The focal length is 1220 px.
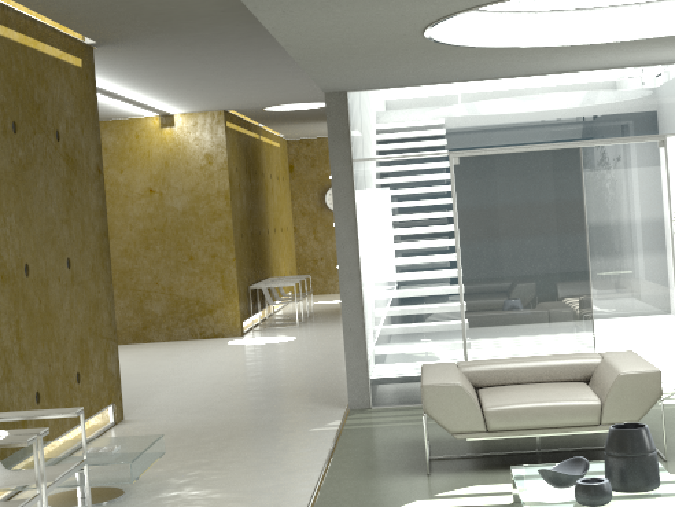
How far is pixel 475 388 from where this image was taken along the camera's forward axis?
8.34 m

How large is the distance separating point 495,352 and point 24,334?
13.1ft

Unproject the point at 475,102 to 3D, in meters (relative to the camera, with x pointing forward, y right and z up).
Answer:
(10.22, 1.16, 1.27)

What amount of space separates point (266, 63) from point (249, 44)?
1.51m

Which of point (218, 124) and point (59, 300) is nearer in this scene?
point (59, 300)

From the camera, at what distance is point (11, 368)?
8.04m

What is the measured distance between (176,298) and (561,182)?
28.7 feet

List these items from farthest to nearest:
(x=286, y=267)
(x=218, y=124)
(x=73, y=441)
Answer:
(x=286, y=267), (x=218, y=124), (x=73, y=441)

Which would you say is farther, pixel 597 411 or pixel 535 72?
pixel 535 72

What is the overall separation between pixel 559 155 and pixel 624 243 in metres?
0.91

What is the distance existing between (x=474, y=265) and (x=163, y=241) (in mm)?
8331

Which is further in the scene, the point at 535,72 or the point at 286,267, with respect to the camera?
the point at 286,267

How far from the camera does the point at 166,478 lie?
812cm

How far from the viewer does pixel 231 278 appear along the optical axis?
17663 mm

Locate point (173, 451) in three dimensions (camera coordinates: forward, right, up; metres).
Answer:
(9.10, -1.23, -1.48)

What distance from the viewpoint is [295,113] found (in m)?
19.2

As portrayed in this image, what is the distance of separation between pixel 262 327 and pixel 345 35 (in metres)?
12.2

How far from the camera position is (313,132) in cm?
2397

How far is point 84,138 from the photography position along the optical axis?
33.5 feet

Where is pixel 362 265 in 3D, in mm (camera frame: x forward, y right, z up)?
(10349, 215, -105)

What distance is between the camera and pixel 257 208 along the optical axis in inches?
800

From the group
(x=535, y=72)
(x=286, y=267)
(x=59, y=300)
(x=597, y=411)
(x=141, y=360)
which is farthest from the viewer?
(x=286, y=267)

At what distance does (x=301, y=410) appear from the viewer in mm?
10572
